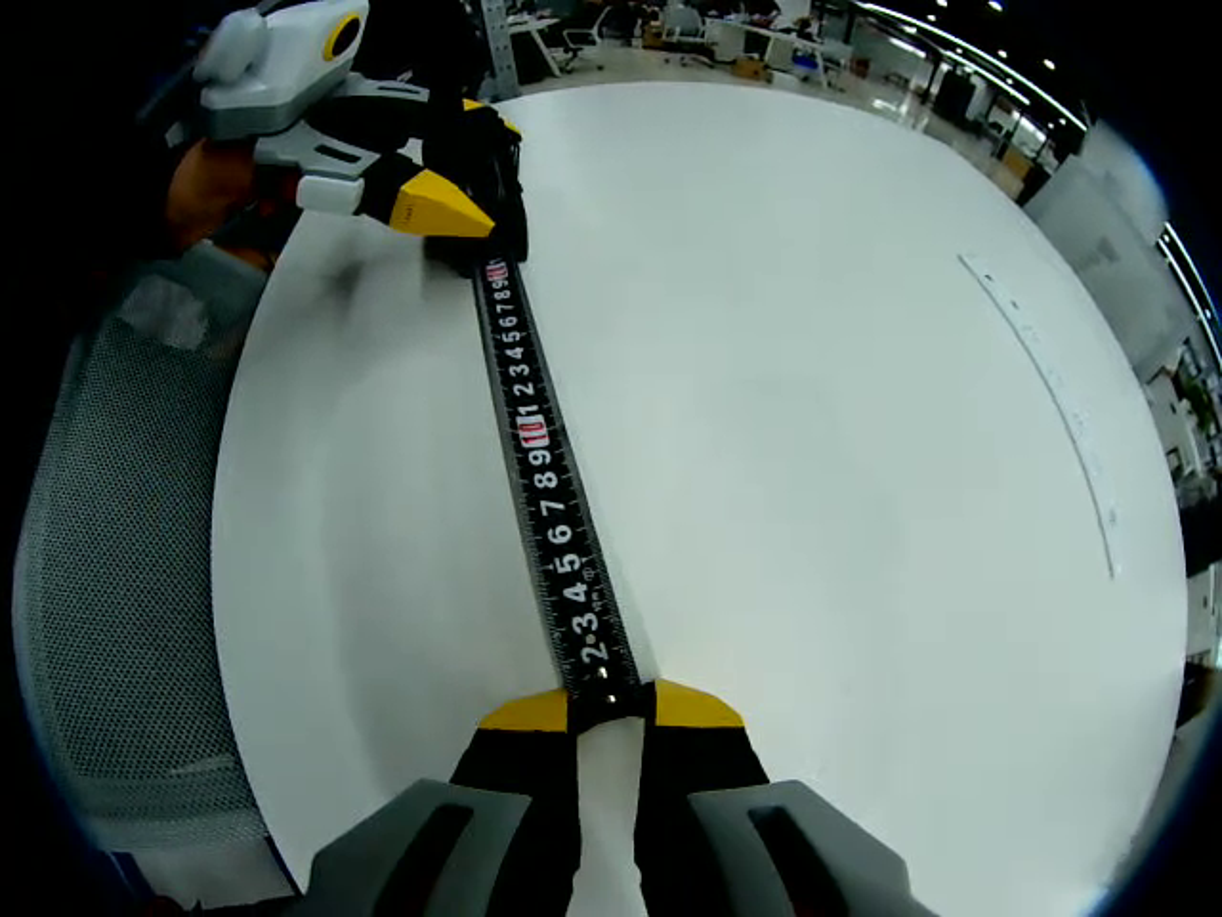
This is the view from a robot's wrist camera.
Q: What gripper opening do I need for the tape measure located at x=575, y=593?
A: Approximately 2 centimetres
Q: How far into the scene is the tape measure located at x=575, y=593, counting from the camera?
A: Approximately 11 centimetres
